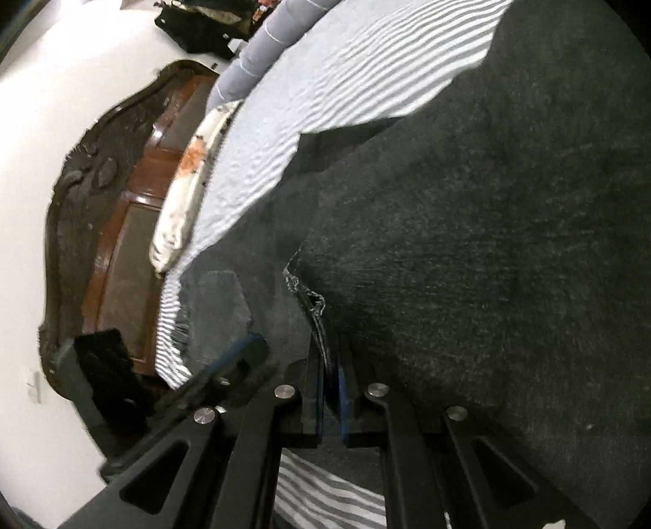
<question>Depth-wise, the point at (x=278, y=251) or the point at (x=326, y=107): which comes first?</question>
<answer>The point at (x=278, y=251).</answer>
<question>Find the distance between the point at (x=494, y=296) and the camera. No need to be exact.</question>
<answer>3 in.</answer>
<question>What depth does the camera see the point at (x=334, y=223) at? No need to be exact.</question>
<answer>6 in.</answer>
<question>distance camera the point at (x=506, y=328)
No need to be exact.</question>
<answer>3 in.</answer>
<question>What's the depth of the point at (x=425, y=314) in this frame? No need to be exact.</question>
<answer>4 in.</answer>
